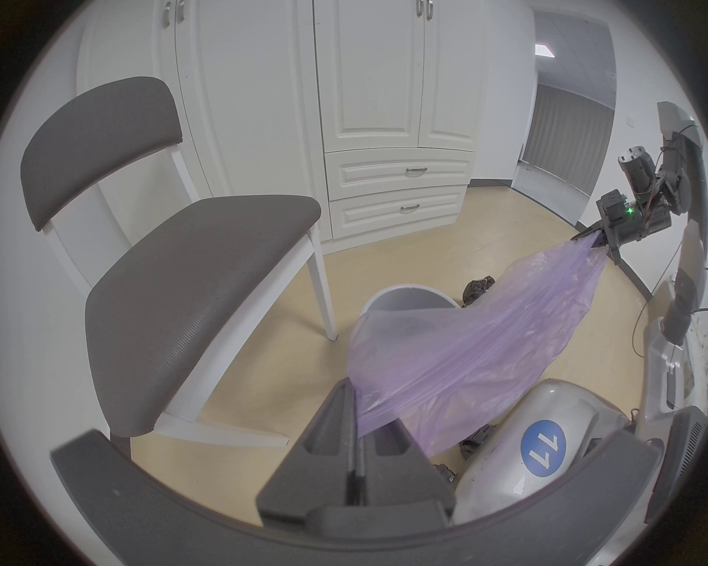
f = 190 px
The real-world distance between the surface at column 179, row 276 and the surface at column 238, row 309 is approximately 0.081 m.
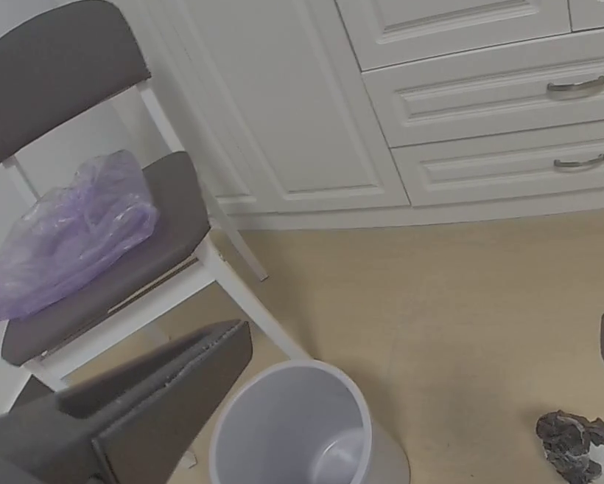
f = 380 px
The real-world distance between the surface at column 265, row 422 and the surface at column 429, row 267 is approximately 0.486 m.
